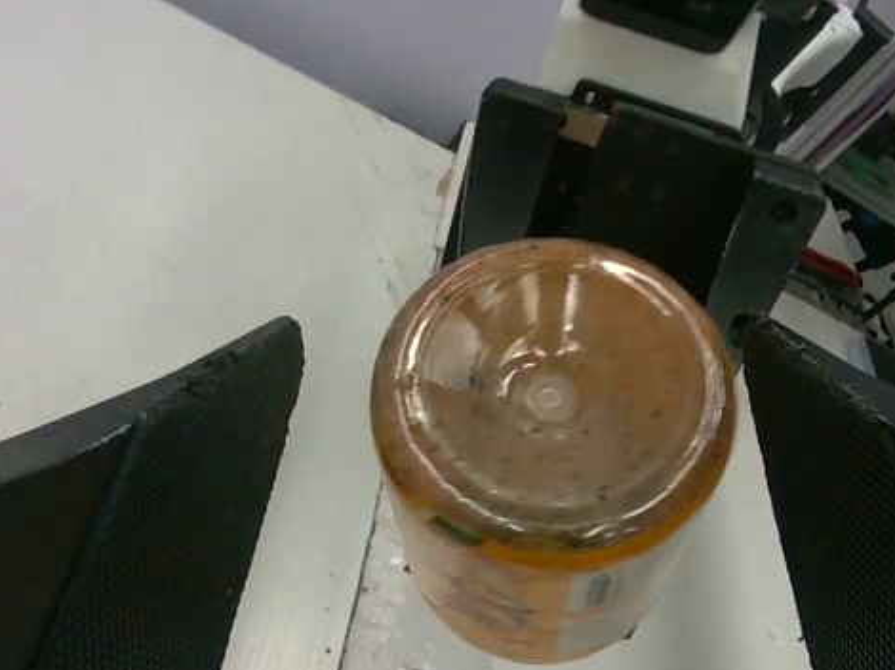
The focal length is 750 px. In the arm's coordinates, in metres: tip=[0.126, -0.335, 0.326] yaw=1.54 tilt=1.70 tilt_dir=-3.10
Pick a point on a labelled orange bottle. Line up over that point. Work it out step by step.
Labelled orange bottle: pixel (553, 404)
Where the gripper would land: (513, 370)
Gap right in the picture ~ -0.002 m
Gap up in the picture ~ -0.022 m
Picture right, in the arm's axes = (cos(yaw), sin(yaw)) = (cos(1.54), sin(1.54)) = (0.031, 1.000)
Picture up, in the arm's axes = (-sin(yaw), cos(yaw)) = (-1.000, 0.031)
Move = gap right * picture right + gap up * picture up = -0.002 * (0.031, 1.000) + (-0.022) * (-1.000, 0.031) = (0.022, -0.003) m
Goal = tip + move = (0.126, -0.335) + (0.022, -0.003) = (0.148, -0.338) m
Distance to move = sqrt(0.022**2 + (-0.003)**2) = 0.022 m
Lined up before the move (within 0.02 m)? 0.022 >= 0.02, so no
